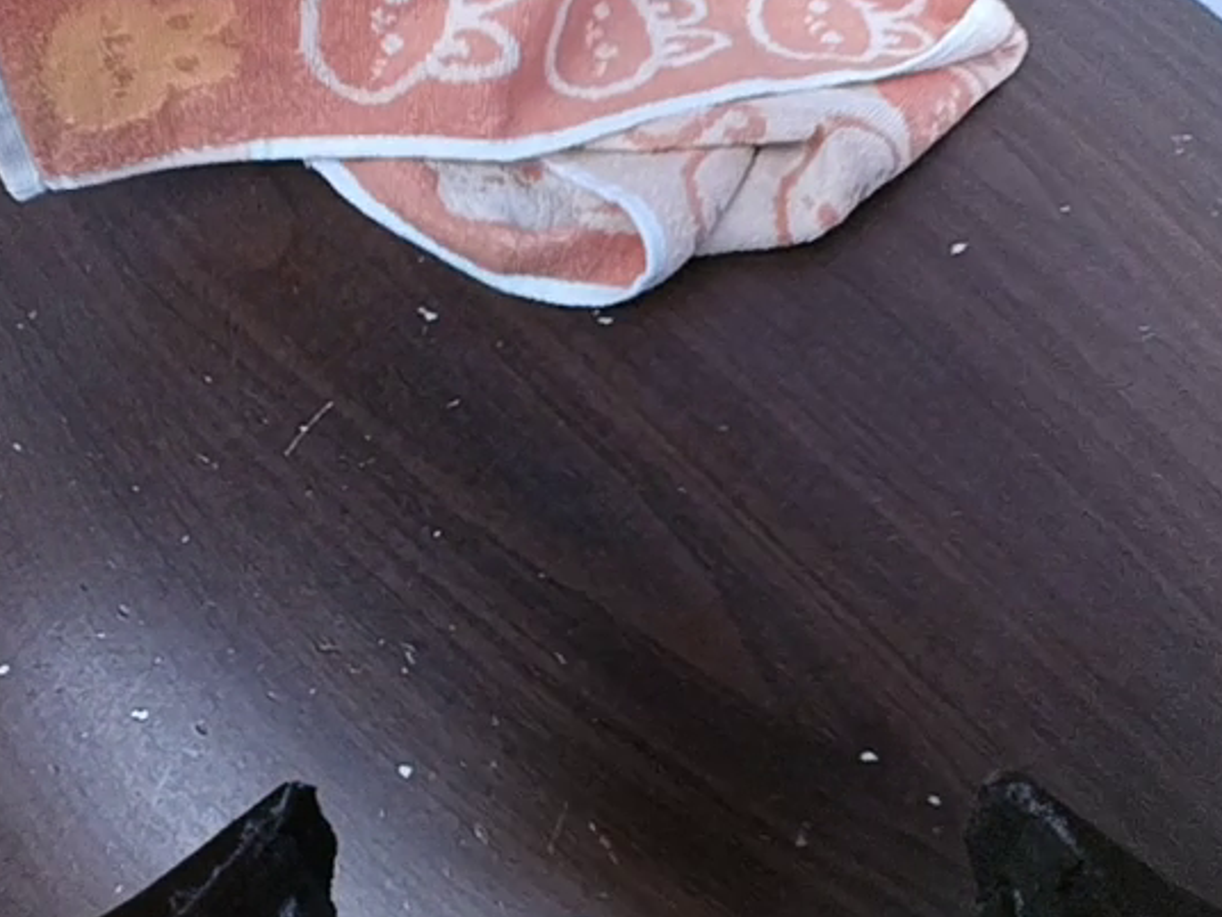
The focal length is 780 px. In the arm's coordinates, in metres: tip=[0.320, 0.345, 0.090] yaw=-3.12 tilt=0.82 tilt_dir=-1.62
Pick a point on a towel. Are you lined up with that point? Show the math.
Towel: at (582, 90)
Going straight down, the gripper lands at: (631, 794)
Offset right in the picture: about -0.013 m
Offset up in the picture: about 0.182 m
Picture right, in the arm's axes = (cos(yaw), sin(yaw)) = (cos(-3.12), sin(-3.12)) = (-1.000, -0.022)
Picture up, in the arm's axes = (-sin(yaw), cos(yaw)) = (0.022, -1.000)
Move = offset right * picture right + offset up * picture up = -0.013 * (-1.000, -0.022) + 0.182 * (0.022, -1.000) = (0.017, -0.182) m
Target = tip + move = (0.320, 0.345) + (0.017, -0.182) = (0.337, 0.163) m
Length of the move = sqrt(0.017^2 + (-0.182)^2) = 0.183 m
Lined up (within 0.02 m)? 0.183 >= 0.02, so no
